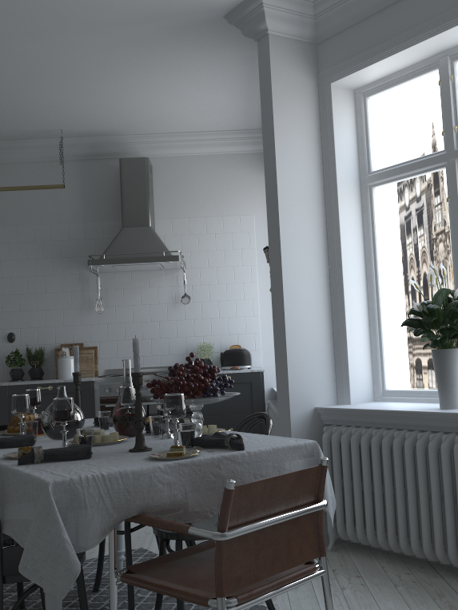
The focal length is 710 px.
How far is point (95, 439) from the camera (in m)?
3.03
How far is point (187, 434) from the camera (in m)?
2.68
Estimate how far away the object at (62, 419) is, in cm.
278.0
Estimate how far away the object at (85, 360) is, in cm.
680.9
